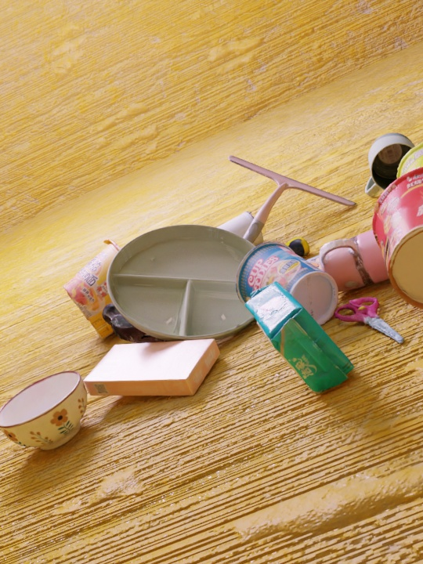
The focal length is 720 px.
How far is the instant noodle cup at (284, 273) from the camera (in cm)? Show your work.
Edges: (239, 267), (338, 296)
Real size across the line of sight ≈ 12.8 cm
Apparent size = √((338 - 239)² + (296 - 267)²) = 103 px
Depth = focal length · real size / apparent size = 720 · 12.8 / 103 = 89.5 cm
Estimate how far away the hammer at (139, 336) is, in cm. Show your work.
Edges: (104, 321), (307, 249)
Real size across the line of sight ≈ 31.8 cm
Apparent size = √((307 - 104)² + (321 - 249)²) = 215 px
Depth = focal length · real size / apparent size = 720 · 31.8 / 215 = 106.5 cm
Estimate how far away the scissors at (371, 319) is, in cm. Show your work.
Edges: (334, 312), (404, 339)
Real size across the line of sight ≈ 8.2 cm
Apparent size = √((404 - 334)² + (339 - 312)²) = 75 px
Depth = focal length · real size / apparent size = 720 · 8.2 / 75 = 78.7 cm
